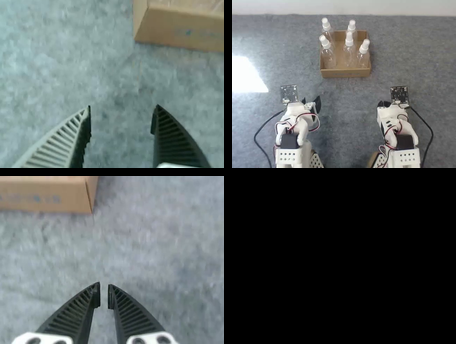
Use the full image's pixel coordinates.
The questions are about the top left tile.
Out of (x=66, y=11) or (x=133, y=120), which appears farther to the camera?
(x=66, y=11)

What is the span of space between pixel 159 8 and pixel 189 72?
0.242 feet

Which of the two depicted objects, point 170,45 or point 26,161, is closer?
point 26,161

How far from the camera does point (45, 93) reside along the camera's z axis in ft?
0.623

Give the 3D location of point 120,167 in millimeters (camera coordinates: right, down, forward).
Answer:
(7, 71, 171)

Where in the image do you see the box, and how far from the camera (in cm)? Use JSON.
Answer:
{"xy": [185, 25], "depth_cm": 20.0}

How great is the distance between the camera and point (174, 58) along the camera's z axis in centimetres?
21.7

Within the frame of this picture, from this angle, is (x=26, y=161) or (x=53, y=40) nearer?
(x=26, y=161)

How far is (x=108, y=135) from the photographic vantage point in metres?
0.179

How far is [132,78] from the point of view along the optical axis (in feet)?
0.667

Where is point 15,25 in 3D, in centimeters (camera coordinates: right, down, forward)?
(-10.3, -6.2, 21.6)

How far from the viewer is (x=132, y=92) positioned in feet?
0.647

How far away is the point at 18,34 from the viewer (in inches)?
8.35

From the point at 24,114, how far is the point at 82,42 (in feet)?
0.303

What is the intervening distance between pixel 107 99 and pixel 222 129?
0.368 feet

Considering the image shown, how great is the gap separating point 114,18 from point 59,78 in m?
0.097

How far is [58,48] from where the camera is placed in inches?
8.24

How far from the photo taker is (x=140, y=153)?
0.578 feet
